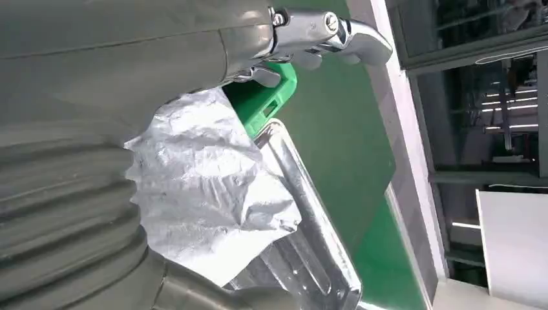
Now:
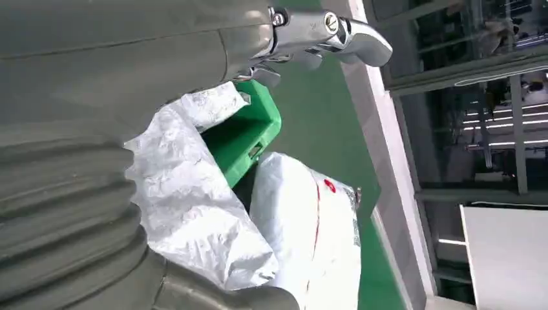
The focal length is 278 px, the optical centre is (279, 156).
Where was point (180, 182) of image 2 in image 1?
[195, 122]
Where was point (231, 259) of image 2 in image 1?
[248, 203]
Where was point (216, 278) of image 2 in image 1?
[232, 219]
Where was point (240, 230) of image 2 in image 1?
[257, 175]
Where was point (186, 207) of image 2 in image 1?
[201, 147]
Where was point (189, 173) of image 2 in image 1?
[204, 114]
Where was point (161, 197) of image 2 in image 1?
[175, 135]
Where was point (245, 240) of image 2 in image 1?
[261, 185]
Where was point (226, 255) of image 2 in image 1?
[242, 198]
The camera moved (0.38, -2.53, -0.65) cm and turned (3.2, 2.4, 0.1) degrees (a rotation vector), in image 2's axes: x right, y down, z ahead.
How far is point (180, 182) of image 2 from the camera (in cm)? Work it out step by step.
In image 1: (195, 122)
Lens distortion: small
Without the rotation = (195, 122) rotated by (-3.2, -2.4, -0.1) degrees = (183, 137)
Disparity in y = 137 - 182 = -45 px
Pixels from centre = 137 - 156 = -19 px
Depth = (focal length * move down - pixels from centre * move ahead) / disparity = (278 * (-2.53) - (-19) * (-0.65)) / (-45) = (-703.34 - 12.35) / (-45) = -715.69 / (-45) = 15.9 cm
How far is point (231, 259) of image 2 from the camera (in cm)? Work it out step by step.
In image 1: (248, 203)
Lens distortion: small
Without the rotation = (248, 203) rotated by (-3.2, -2.4, -0.1) degrees = (236, 220)
Disparity in y = 220 - 259 = -39 px
Pixels from centre = 220 - 156 = 64 px
Depth = (focal length * move down - pixels from centre * move ahead) / disparity = (278 * (-2.53) - 64 * (-0.65)) / (-39) = (-703.34 - (-41.6)) / (-39) = -661.74 / (-39) = 17.0 cm
